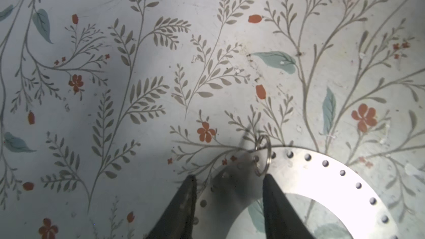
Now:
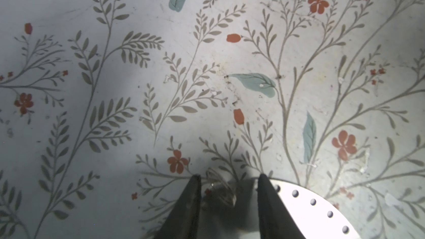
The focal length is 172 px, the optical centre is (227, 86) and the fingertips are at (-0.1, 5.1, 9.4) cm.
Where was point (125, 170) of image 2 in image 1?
[161, 139]
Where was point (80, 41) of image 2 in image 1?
[118, 28]
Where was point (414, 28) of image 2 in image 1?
out of view
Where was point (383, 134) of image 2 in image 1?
[405, 107]
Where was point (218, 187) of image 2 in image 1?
[243, 154]
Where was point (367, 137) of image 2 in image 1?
[388, 110]
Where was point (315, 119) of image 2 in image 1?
[334, 93]
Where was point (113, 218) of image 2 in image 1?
[152, 179]
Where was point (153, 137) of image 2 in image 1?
[184, 110]
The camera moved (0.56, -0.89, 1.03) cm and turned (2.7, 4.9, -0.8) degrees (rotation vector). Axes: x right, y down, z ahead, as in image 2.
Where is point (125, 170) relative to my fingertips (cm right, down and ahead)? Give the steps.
Same point in image 1: (161, 139)
Lens distortion: small
With the camera's turn undone = (161, 139) rotated by (-2.7, -4.9, 0.8) degrees = (141, 149)
Shift in y = 149 - 170 = -21 px
Pixels from centre = 149 - 86 = 63 px
Depth = (focal length × move down - pixels from centre × move ahead) / shift = (172 × (-0.89) - 63 × 1.03) / (-21) = (-153.08 - 64.89) / (-21) = -217.97 / (-21) = 10.4 cm
Right of the camera ≈ -6.2 cm
Down from the camera ≈ 4.8 cm
Offset = (right, down, depth) - fingertips = (-6.2, 4.8, 10.4) - (-0.1, 5.1, 9.4) = (-6.1, -0.3, 1.0) cm
Would the fingertips close on that exact spot? no
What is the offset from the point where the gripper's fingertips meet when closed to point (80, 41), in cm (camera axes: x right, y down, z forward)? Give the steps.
Same point in image 1: (118, 28)
Lens distortion: small
With the camera's turn undone = (118, 28) rotated by (-2.7, -4.9, 0.8) degrees = (99, 32)
Shift in x = 99 - 80 = 19 px
Pixels from centre = 99 - 227 = -128 px
Depth = (focal length × move right - pixels from centre × move ahead) / shift = (172 × 0.56 - (-128) × 1.03) / 19 = (96.32 - (-131.84)) / 19 = 228.16 / 19 = 12.0 cm
Right of the camera ≈ -10.3 cm
Down from the camera ≈ -2.9 cm
Offset = (right, down, depth) - fingertips = (-10.3, -2.9, 12.0) - (-0.1, 5.1, 9.4) = (-10.2, -8.0, 2.6) cm
Would the fingertips close on that exact spot? no
